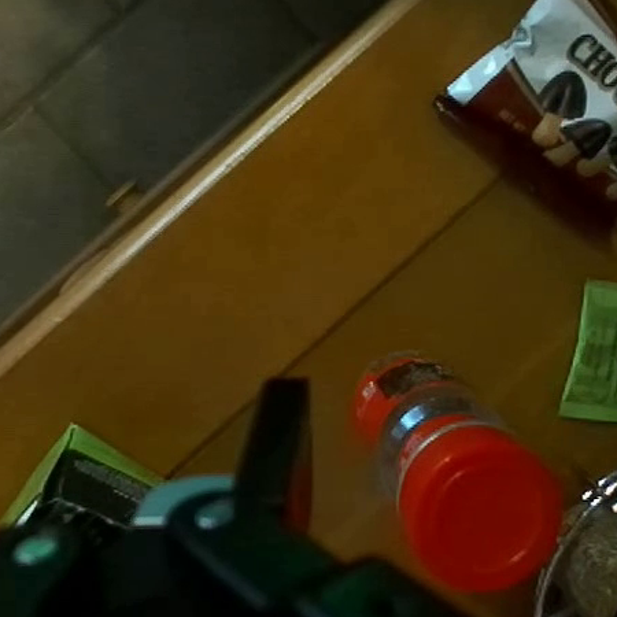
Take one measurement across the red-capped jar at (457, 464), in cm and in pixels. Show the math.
Actual size ≈ 5.0 cm
Opposite edges: (401, 522), (500, 422)
Size in the image = √((500 − 401)² + (522 − 422)²) = 141 px
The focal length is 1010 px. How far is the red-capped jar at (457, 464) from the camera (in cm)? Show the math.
Distance = focal length × actual size / size in the image = 1010 × 5.0 / 141 = 35.8 cm
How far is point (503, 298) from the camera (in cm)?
45.9
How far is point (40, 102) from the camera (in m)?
1.26
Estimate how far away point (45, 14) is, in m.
1.24
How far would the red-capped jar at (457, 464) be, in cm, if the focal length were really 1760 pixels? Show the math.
Distance = focal length × actual size / size in the image = 1760 × 5.0 / 141 = 62.4 cm
